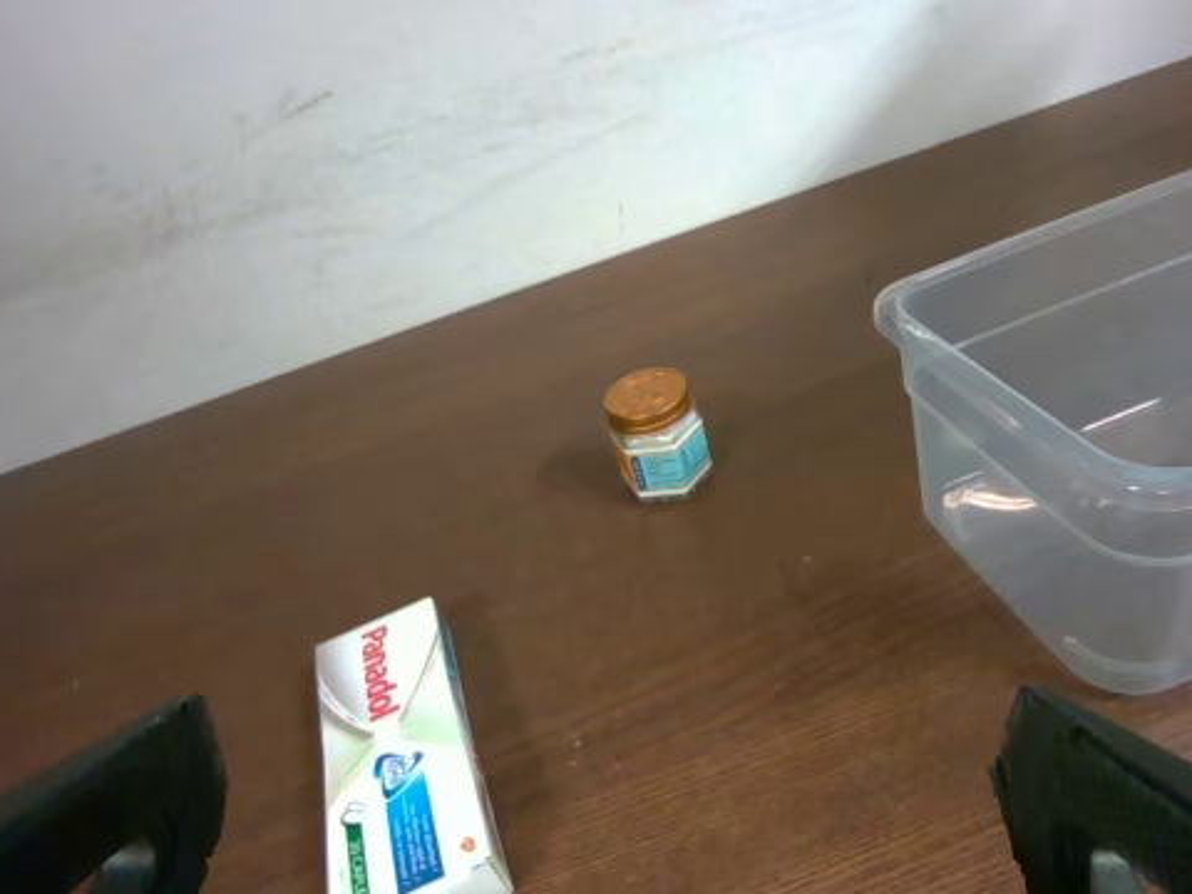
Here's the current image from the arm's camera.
(1) In the picture, is the small gold-lidded jar further left or further right than the white medicine box at pixel column 406, row 761?
[A] left [B] right
Solution: B
(2) Would the small gold-lidded jar be too wide for fingers opened to 0.021 m?
[A] No [B] Yes
Solution: B
(3) Which vertical direction in the image is the small gold-lidded jar from the white medicine box at pixel column 406, row 761? Choose up or down.
[A] up [B] down
Solution: A
